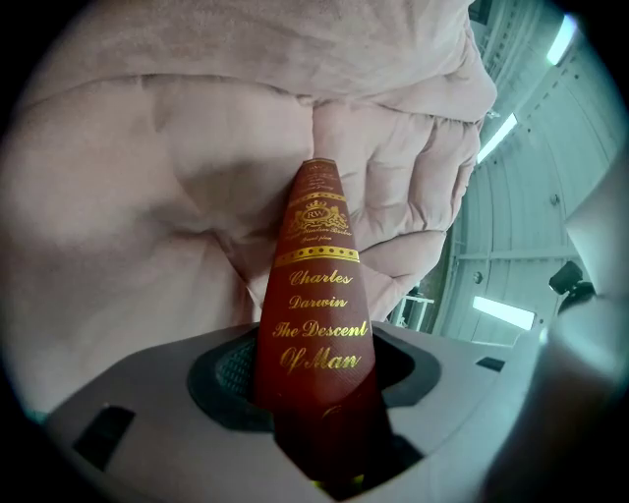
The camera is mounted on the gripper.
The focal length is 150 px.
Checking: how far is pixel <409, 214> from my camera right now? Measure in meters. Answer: About 0.387 m.
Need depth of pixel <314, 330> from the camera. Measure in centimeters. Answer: About 7.3 cm.
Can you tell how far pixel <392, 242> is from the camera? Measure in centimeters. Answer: About 42.3 cm.
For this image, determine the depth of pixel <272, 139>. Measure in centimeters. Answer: About 10.7 cm.
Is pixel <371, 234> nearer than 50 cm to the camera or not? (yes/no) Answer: Yes.
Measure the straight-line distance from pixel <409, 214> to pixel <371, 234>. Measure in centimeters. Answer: About 14.0 cm.
